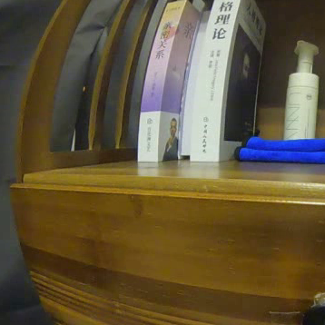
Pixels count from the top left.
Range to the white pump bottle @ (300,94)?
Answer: 35.8 centimeters.
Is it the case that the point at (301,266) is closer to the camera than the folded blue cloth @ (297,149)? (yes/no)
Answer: Yes.
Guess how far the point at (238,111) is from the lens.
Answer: 37.6 centimeters.
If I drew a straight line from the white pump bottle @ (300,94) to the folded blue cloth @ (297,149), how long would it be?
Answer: 10.5 centimeters.
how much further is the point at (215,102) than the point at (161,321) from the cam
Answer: 14.8 centimeters.
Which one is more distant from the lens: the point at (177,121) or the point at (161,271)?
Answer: The point at (177,121).
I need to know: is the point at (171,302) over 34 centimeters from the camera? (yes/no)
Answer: No.
